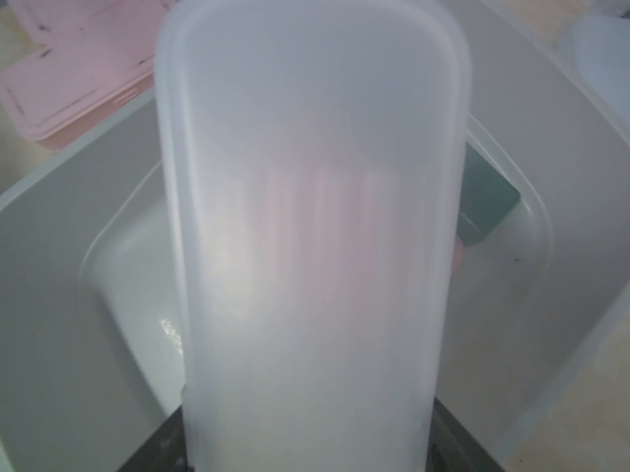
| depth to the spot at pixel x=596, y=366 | 25cm |
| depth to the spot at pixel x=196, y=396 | 8cm |
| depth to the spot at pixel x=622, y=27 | 30cm |
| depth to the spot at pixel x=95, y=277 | 25cm |
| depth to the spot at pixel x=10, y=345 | 17cm |
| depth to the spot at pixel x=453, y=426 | 7cm |
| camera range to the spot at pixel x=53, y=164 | 19cm |
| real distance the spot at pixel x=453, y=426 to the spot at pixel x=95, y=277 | 30cm |
